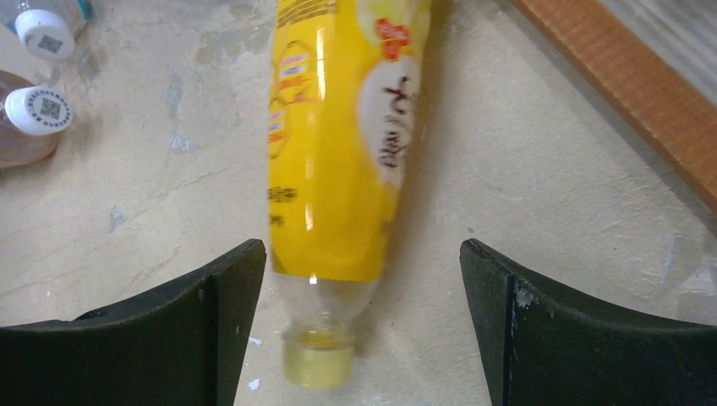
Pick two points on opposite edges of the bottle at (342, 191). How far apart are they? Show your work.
Physical size ≈ 5.3 cm
Edge pixels: (267, 185), (399, 196)
Size in pixels = √((399 − 267)² + (196 − 185)²) = 132 px
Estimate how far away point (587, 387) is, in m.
0.066
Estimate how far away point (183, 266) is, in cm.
22.0
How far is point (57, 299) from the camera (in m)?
0.254
